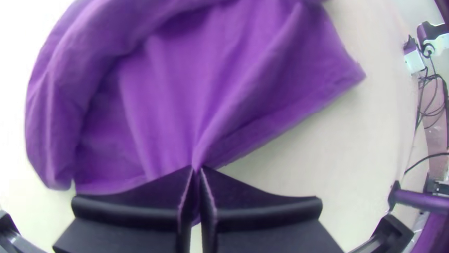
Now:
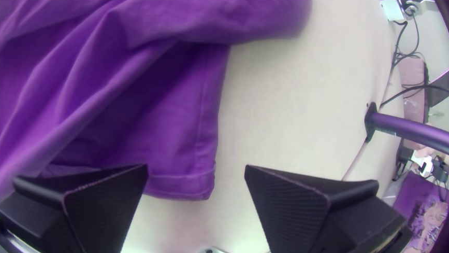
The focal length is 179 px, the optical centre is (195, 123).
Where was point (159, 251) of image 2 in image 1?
out of view
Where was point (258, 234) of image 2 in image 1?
out of view
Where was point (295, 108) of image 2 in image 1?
[333, 224]
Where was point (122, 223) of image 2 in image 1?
on the gripper
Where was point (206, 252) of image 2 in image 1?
out of view
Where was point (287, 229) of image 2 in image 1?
on the gripper
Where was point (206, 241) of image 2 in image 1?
out of view
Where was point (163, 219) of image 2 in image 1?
out of view
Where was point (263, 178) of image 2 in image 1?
on the gripper
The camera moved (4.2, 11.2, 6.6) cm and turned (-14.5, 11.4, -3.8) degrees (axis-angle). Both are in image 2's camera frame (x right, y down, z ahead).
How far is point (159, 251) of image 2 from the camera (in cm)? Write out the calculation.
Match in image 1: out of view, so can't triangulate
Depth by eye ~ 16.1 cm
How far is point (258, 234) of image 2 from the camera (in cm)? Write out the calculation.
Match in image 1: out of view, so can't triangulate
Depth by eye ~ 17.6 cm
